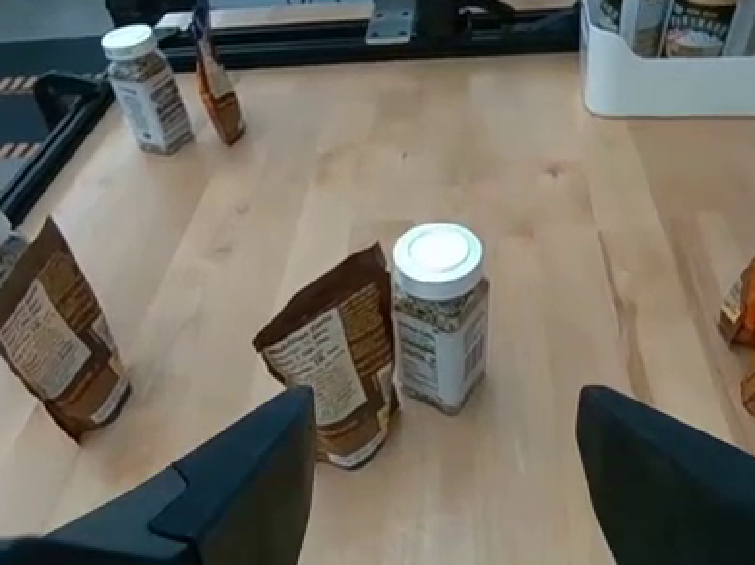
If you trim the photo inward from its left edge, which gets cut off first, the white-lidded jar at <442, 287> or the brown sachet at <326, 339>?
the brown sachet
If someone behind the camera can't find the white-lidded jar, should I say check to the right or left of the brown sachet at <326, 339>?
right
